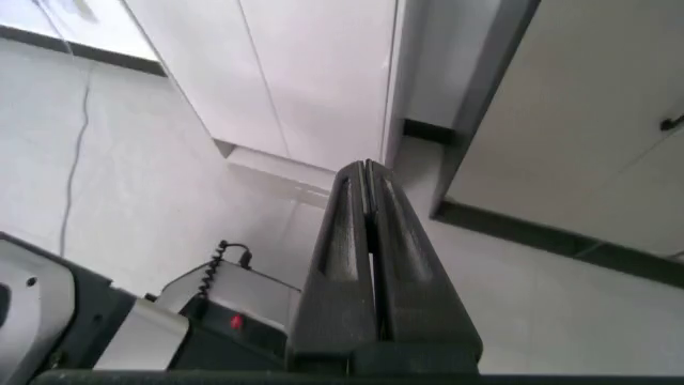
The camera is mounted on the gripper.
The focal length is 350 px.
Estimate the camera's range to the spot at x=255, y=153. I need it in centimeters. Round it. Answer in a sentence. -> The distance between the lens and the spot at x=255, y=153 is 132 centimeters.
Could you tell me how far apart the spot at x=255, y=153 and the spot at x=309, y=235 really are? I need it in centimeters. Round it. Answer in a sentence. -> The distance from the spot at x=255, y=153 to the spot at x=309, y=235 is 39 centimeters.
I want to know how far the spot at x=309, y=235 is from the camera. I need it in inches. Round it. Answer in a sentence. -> The range from the camera to the spot at x=309, y=235 is 47 inches.
